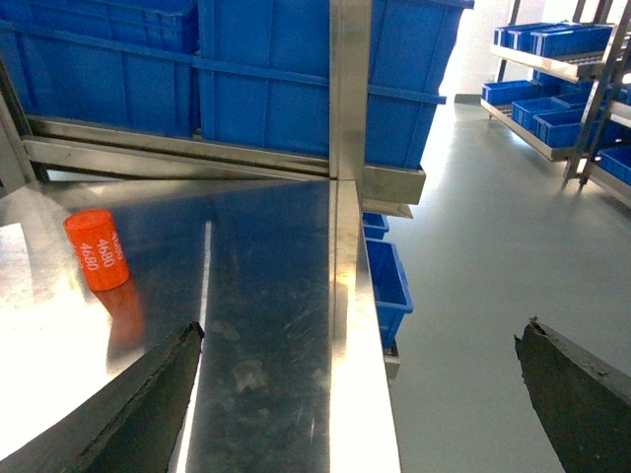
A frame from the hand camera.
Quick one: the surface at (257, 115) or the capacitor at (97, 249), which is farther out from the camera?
The surface at (257, 115)
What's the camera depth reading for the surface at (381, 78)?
74 centimeters
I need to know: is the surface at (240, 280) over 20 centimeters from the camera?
Yes
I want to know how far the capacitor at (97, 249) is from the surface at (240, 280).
16 centimeters
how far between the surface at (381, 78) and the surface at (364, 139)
13 centimeters
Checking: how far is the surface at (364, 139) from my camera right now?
71 centimeters
